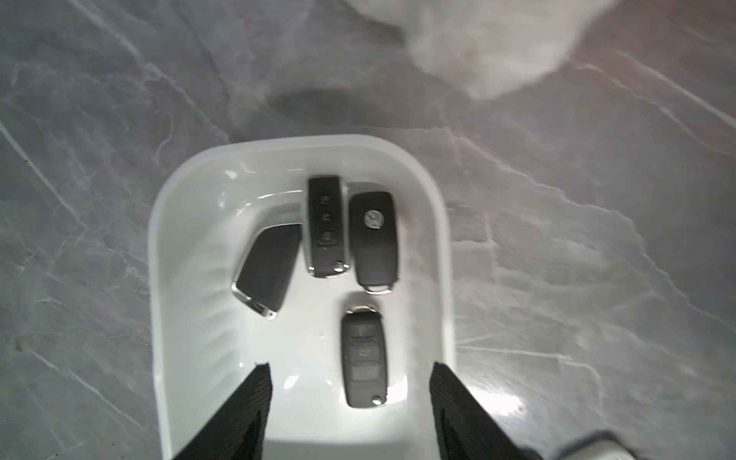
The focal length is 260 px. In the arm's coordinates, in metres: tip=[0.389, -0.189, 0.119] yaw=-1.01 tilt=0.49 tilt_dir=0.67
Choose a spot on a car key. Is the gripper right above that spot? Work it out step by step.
Car key: at (364, 344)
Where the gripper would land: (363, 305)
Error right in the image: about 0.000 m
Error up in the image: about -0.024 m
Image right, in the arm's axes = (cos(yaw), sin(yaw)) = (cos(-1.01), sin(-1.01)) = (0.532, -0.847)
Image up, in the arm's axes = (-sin(yaw), cos(yaw)) = (0.847, 0.532)
Move = error right * image right + error up * image up = 0.000 * (0.532, -0.847) + (-0.024) * (0.847, 0.532) = (-0.020, -0.013) m
New position = tip + move = (0.389, -0.189) + (-0.020, -0.013) = (0.369, -0.202) m
Length of the move = sqrt((-0.020)^2 + (-0.013)^2) = 0.024 m
Lined up (within 0.02 m)? 0.024 >= 0.02, so no
